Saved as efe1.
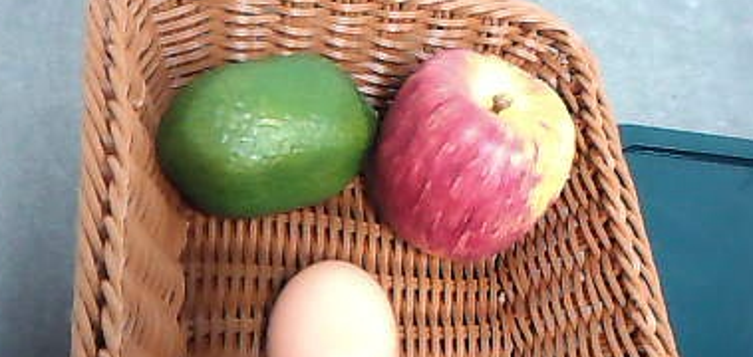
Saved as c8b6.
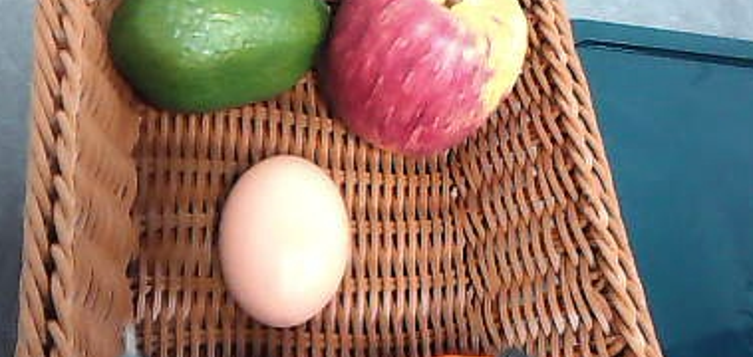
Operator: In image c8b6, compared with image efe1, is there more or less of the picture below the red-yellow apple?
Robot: more
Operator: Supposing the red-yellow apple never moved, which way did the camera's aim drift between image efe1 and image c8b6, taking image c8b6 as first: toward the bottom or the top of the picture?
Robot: the top
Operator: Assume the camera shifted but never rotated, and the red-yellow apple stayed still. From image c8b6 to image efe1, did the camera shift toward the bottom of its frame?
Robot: no
